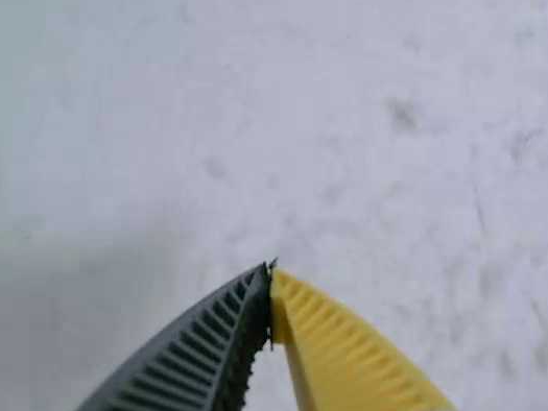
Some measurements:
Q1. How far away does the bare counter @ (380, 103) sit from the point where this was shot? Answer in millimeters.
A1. 205 millimeters

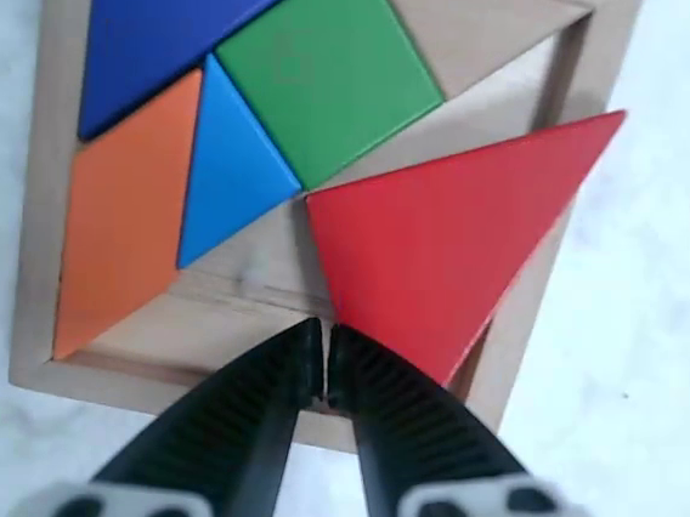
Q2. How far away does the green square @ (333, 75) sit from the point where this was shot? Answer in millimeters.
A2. 119 millimeters

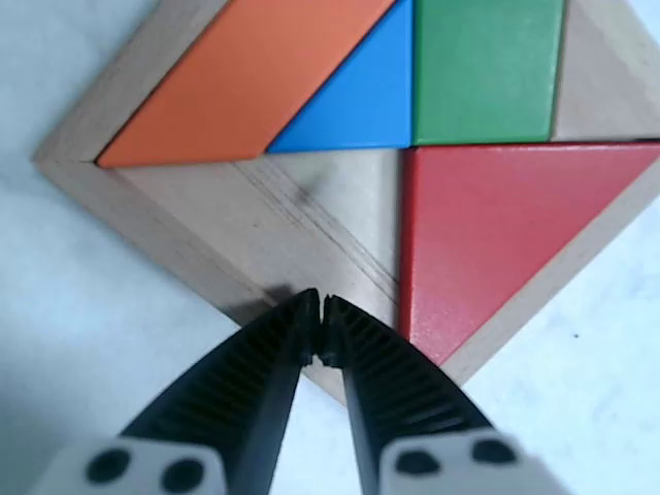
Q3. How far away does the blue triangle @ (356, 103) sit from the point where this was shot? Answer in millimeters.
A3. 124 millimeters

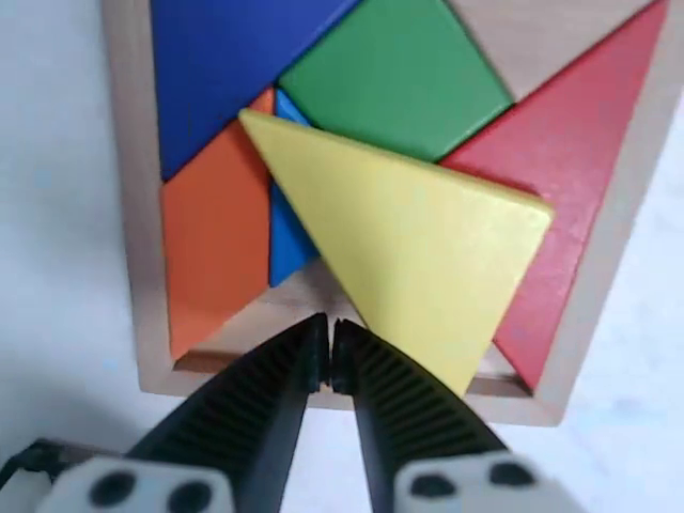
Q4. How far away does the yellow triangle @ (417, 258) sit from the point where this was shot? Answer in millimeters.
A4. 108 millimeters

